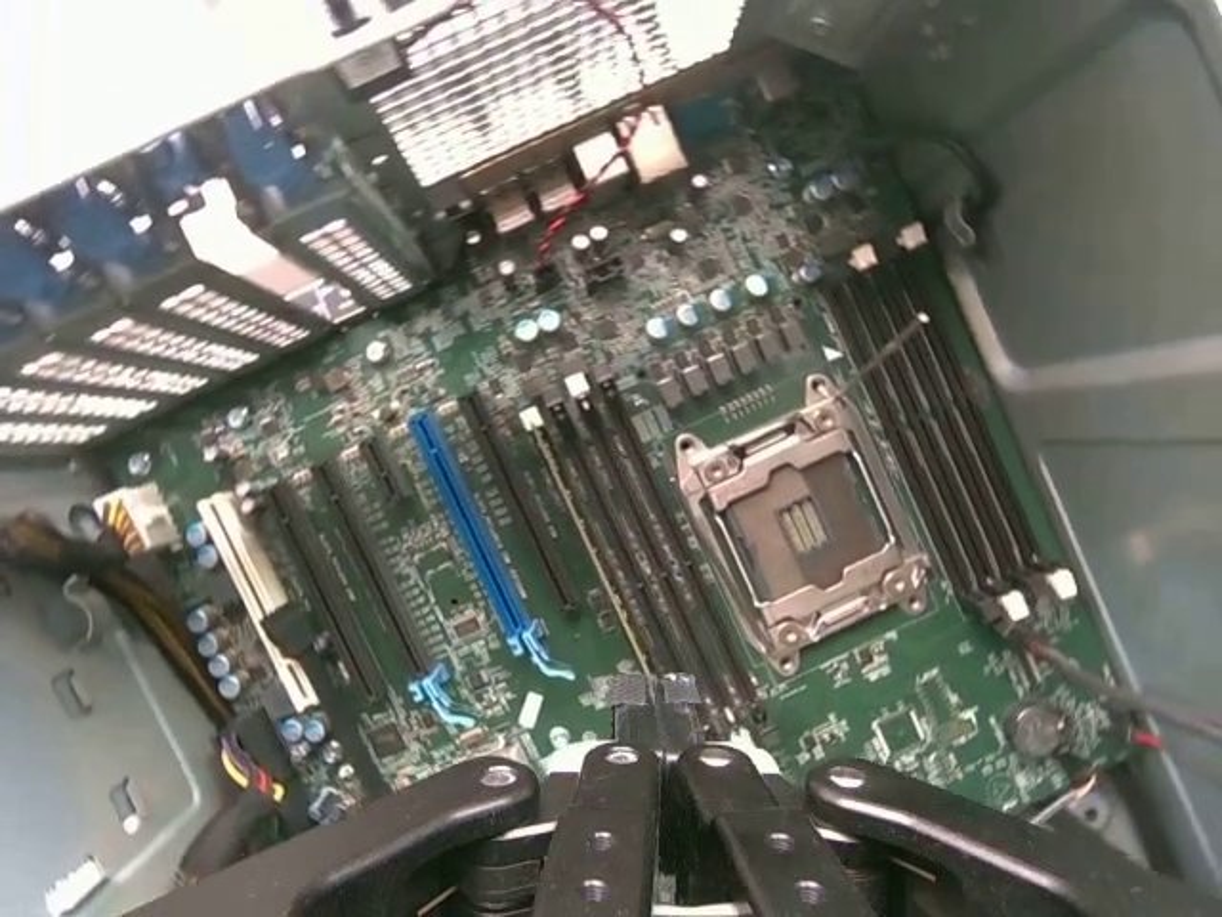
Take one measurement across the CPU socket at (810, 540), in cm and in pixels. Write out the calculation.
Physical size ≈ 8.4 cm
Edge pixels: (758, 429), (850, 624)
Apparent size = √((850 − 758)² + (624 − 429)²) = 216 px
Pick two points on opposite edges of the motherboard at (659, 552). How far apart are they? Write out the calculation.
Physical size ≈ 30.7 cm
Edge pixels: (285, 742), (989, 387)
Apparent size = √((989 − 285)² + (742 − 387)²) = 788 px
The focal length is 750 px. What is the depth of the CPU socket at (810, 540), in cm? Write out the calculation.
Distance = focal length × physical size ÷ apparent size = 750 × 8.4 ÷ 216 = 29.2 cm
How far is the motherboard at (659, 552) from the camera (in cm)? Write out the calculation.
Distance = focal length × physical size ÷ apparent size = 750 × 30.7 ÷ 788 = 29.2 cm
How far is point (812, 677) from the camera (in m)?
0.298
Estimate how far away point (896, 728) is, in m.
0.299
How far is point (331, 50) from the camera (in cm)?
13.9
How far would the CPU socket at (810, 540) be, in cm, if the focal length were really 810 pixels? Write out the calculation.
Distance = focal length × physical size ÷ apparent size = 810 × 8.4 ÷ 216 = 31.5 cm
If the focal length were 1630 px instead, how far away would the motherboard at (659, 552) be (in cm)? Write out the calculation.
Distance = focal length × physical size ÷ apparent size = 1630 × 30.7 ÷ 788 = 63.5 cm
